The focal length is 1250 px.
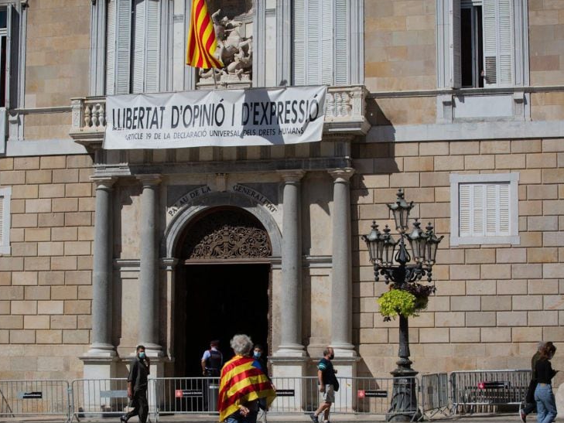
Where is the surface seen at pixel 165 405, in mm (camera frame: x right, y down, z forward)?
(-2682, 4460, 28652)

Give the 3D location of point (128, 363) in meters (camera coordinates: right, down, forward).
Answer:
(-3.62, 3.58, 29.46)

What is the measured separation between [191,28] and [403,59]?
16.4 feet

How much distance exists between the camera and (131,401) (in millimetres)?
23741

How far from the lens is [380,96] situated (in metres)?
29.3

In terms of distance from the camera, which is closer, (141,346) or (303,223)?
(141,346)

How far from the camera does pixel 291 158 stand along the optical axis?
29.2 metres

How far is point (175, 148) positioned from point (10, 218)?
4655mm

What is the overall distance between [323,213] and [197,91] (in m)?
4.11

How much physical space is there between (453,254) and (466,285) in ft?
2.54

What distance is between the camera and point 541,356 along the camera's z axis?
19.4m

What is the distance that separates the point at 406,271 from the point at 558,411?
4.72 m

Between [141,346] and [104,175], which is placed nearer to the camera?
[141,346]

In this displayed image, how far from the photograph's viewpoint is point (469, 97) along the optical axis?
2904cm

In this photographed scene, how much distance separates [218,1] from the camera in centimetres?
3078

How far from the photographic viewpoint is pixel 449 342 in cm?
2825

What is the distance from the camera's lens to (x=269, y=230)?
2936cm

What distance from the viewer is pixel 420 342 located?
93.1 ft

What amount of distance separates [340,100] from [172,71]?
4.41m

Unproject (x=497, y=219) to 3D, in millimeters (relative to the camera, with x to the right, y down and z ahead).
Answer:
(4880, 175, 28452)
